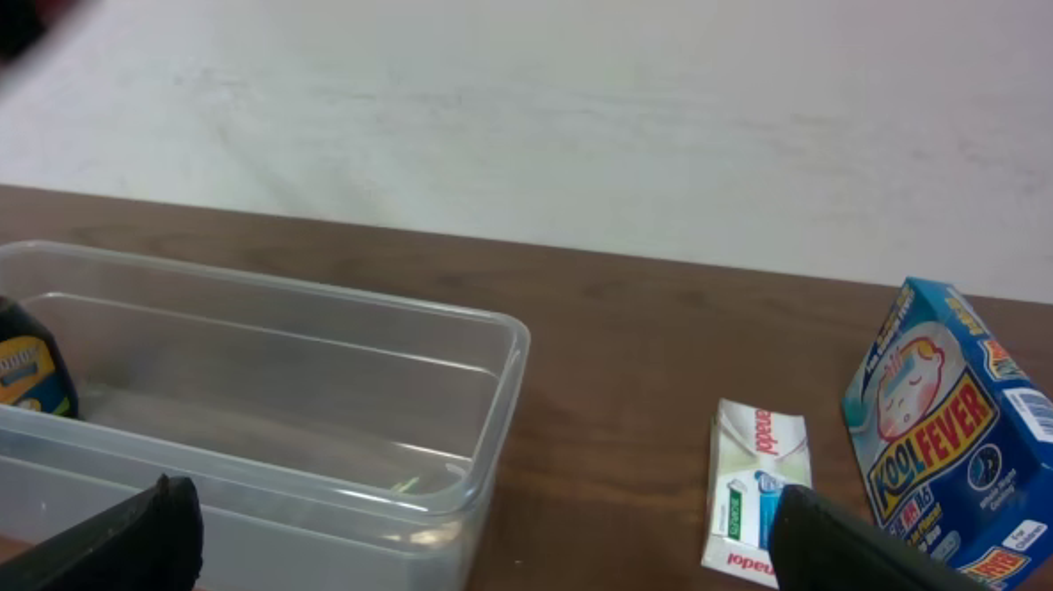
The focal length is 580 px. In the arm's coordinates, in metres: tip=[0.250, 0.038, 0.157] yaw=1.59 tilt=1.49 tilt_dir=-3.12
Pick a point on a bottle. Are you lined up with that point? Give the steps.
Bottle: pixel (2, 366)
Spot straight below the gripper: below the picture
Error right in the picture ≈ -0.257 m
Error up in the picture ≈ 0.182 m
Picture right, in the arm's axes = (cos(yaw), sin(yaw)) = (cos(1.59), sin(1.59)) = (-0.019, 1.000)
Picture up, in the arm's axes = (-sin(yaw), cos(yaw)) = (-1.000, -0.019)
Move = error right × picture right + error up × picture up = -0.257 × (-0.019, 1.000) + 0.182 × (-1.000, -0.019) = (-0.177, -0.260) m
New position = tip + move = (0.250, 0.038) + (-0.177, -0.260) = (0.073, -0.222) m
Length of the move = √((-0.177)² + (-0.260)²) = 0.315 m
Lined up (within 0.02 m)? 0.315 ≥ 0.02, so no
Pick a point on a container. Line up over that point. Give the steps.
Container: pixel (306, 393)
Spot straight below the gripper: below the picture
Error right in the picture ≈ -0.110 m
Error up in the picture ≈ 0.216 m
Picture right, in the arm's axes = (cos(yaw), sin(yaw)) = (cos(1.59), sin(1.59)) = (-0.019, 1.000)
Picture up, in the arm's axes = (-sin(yaw), cos(yaw)) = (-1.000, -0.019)
Move = error right × picture right + error up × picture up = -0.110 × (-0.019, 1.000) + 0.216 × (-1.000, -0.019) = (-0.214, -0.114) m
New position = tip + move = (0.250, 0.038) + (-0.214, -0.114) = (0.036, -0.076) m
Length of the move = √((-0.214)² + (-0.114)²) = 0.242 m
Lined up to begin with (within 0.02 m)? 0.242 ≥ 0.02, so no
